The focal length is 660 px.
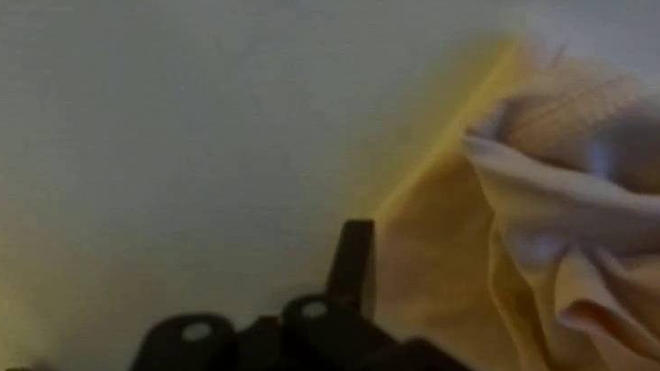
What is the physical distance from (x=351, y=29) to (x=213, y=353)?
98 millimetres

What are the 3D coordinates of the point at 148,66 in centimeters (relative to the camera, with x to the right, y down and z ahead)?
(-5.4, -3.6, 20.8)

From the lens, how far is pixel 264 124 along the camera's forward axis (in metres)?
0.202

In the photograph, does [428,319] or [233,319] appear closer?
[428,319]

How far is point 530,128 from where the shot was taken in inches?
5.88

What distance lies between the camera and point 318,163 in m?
0.201

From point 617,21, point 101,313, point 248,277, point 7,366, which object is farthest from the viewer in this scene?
point 7,366

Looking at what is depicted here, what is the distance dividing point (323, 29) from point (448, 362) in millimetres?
109

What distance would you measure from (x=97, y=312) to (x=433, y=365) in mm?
219

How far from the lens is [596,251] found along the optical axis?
0.149m

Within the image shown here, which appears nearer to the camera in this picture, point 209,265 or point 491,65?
point 491,65

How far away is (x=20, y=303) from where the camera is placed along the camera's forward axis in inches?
11.84

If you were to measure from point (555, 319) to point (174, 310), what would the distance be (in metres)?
0.155

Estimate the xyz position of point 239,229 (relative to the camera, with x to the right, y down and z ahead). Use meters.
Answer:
(-0.029, 0.015, 0.229)

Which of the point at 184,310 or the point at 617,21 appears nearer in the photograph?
the point at 617,21

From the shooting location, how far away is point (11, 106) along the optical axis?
24.0 centimetres

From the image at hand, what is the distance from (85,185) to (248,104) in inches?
3.14

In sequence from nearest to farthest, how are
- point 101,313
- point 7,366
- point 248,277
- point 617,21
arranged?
point 617,21
point 248,277
point 101,313
point 7,366

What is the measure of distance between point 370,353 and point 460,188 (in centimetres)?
8.4

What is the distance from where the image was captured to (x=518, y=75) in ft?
0.503

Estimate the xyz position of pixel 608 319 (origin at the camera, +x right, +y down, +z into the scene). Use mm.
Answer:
(66, 32, 151)

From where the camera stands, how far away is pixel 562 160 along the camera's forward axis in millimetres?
149

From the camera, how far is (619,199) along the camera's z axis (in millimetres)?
140
